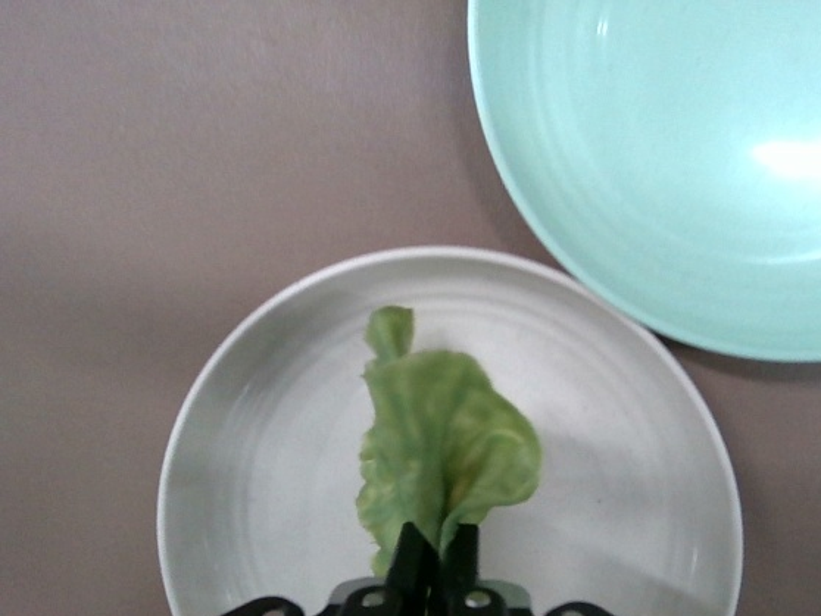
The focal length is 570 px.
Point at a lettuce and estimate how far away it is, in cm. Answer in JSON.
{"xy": [449, 452], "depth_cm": 15.2}
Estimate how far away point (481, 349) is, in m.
0.20
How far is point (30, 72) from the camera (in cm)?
21.2
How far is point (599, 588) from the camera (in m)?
0.21
